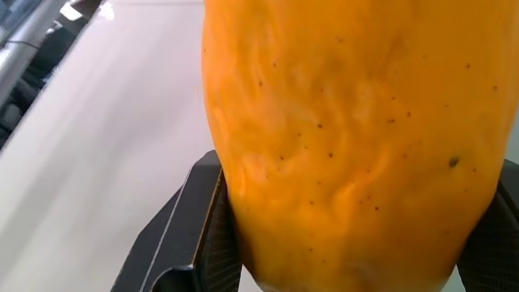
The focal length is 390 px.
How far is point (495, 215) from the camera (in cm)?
6.7
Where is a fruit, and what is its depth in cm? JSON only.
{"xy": [360, 104], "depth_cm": 5.3}
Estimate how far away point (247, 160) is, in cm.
6.2
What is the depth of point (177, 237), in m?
0.061
